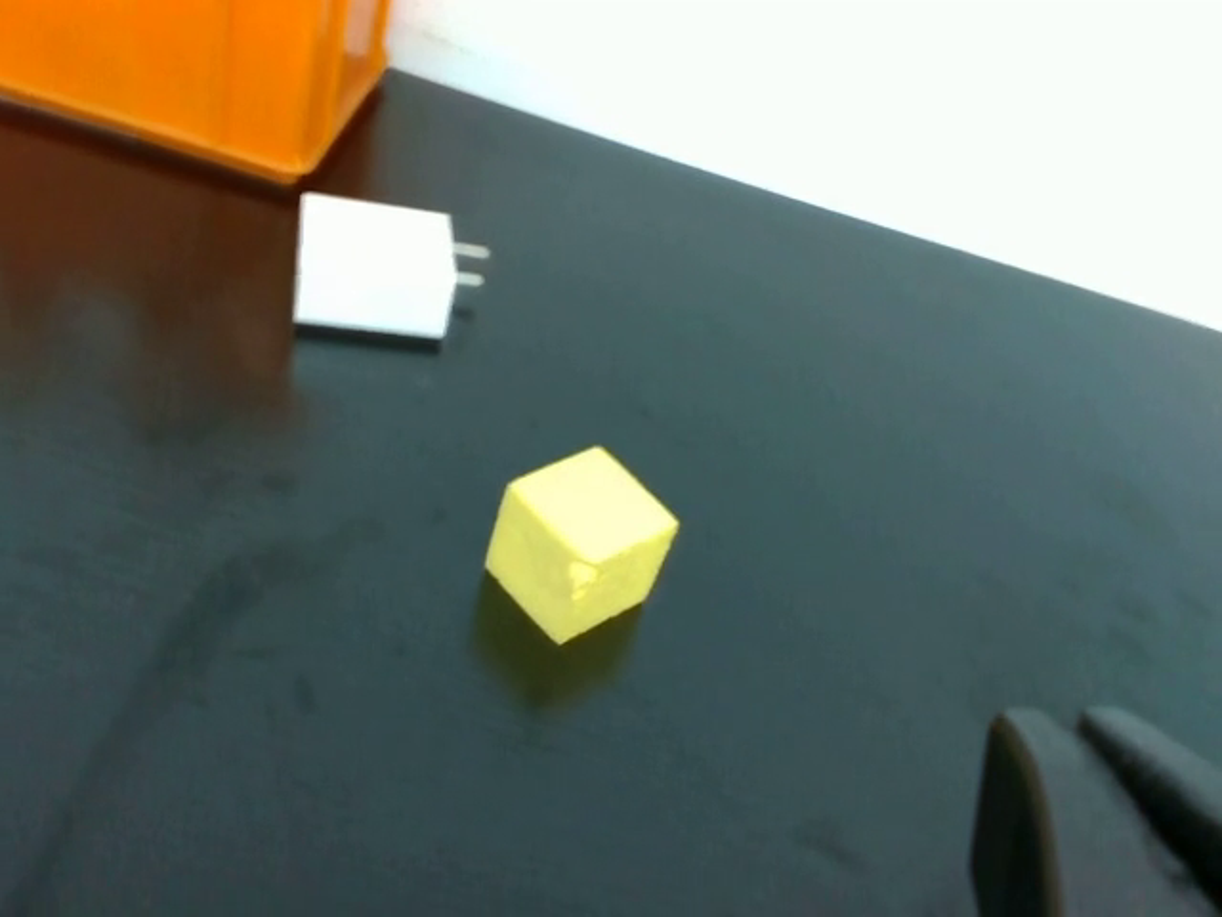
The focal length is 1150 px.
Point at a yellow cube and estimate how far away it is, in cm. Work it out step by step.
Pixel: (583, 535)
Edge pixels: (517, 601), (636, 482)
Size in the image = √((636 - 517)² + (601 - 482)²) = 168 px
Real size ≈ 5.1 cm
Distance from the camera = focal length · real size / size in the image = 1150 · 5.1 / 168 = 34.9 cm
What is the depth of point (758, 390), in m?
0.48
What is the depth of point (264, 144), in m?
0.47
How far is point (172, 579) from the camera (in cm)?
32.4
